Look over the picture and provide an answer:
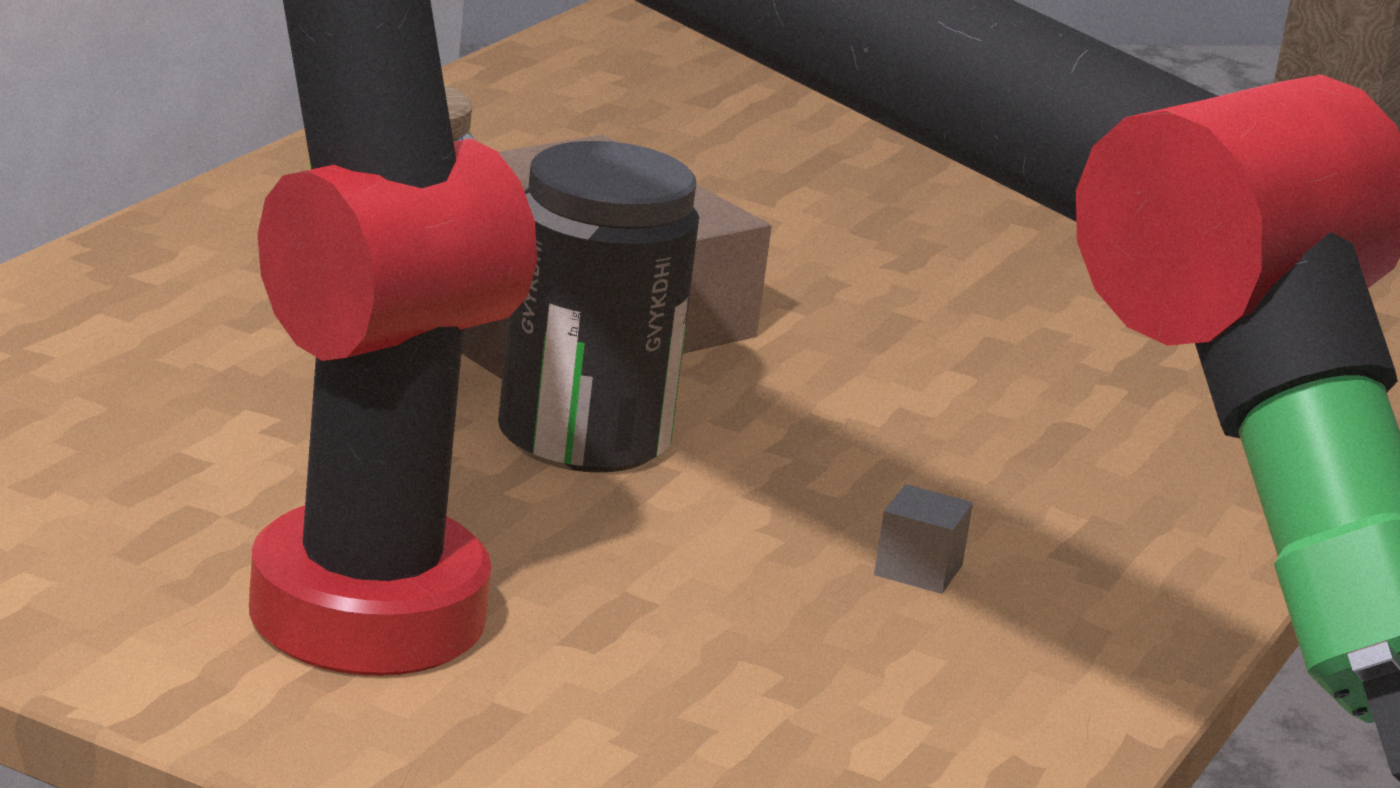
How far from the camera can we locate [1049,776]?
1.272 meters

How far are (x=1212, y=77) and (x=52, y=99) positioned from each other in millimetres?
3147

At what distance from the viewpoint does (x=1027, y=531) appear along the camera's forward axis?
58.10 inches

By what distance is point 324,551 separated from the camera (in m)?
1.285

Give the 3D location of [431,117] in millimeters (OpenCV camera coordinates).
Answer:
(-106, -109, 1229)

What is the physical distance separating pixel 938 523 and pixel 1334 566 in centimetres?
47.3

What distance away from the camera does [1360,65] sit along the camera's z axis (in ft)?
11.796

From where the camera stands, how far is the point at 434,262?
1.220m

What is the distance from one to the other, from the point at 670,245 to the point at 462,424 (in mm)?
150

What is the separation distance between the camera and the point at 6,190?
1.851 metres

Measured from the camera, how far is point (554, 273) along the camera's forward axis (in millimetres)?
1437

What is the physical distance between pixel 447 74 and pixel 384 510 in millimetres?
747

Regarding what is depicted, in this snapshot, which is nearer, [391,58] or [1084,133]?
[1084,133]

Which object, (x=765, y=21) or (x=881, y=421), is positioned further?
(x=881, y=421)

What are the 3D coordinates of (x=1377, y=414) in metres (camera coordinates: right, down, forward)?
(0.212, 0.006, 0.977)

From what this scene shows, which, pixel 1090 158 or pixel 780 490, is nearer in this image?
pixel 1090 158

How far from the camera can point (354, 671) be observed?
1278 mm
